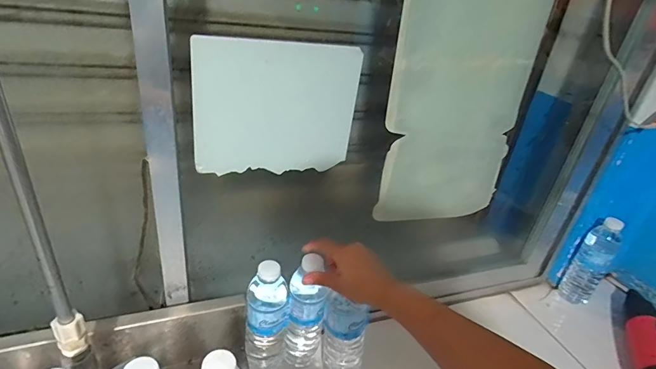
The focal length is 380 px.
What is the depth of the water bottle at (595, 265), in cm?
81.5
